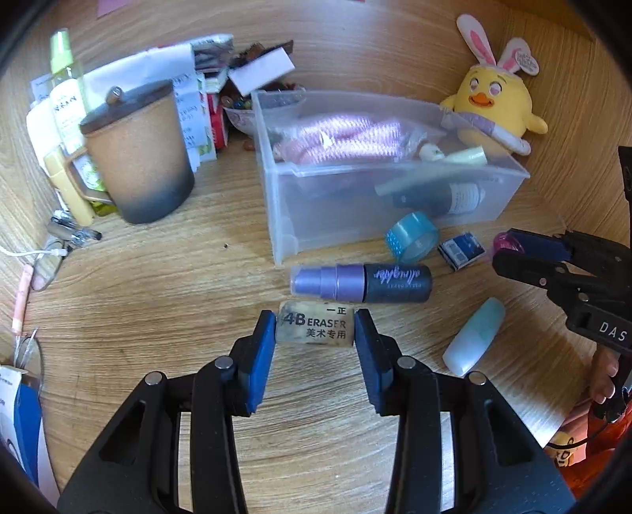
greater camera distance (the surface at 416,386, the wooden desk at pixel 205,277)	The wooden desk at pixel 205,277.
greater camera distance (the surface at 130,314, the surface at 402,64)	The surface at 402,64.
greater camera distance (the surface at 264,264, the surface at 411,137)	The surface at 264,264.
greater camera distance (the surface at 324,214, the surface at 256,75)	The surface at 256,75.
estimated 3D distance, the wooden desk at pixel 205,277 to the surface at 130,314	67 millimeters.
direct distance the surface at 264,264–the surface at 411,137	126 millimeters.
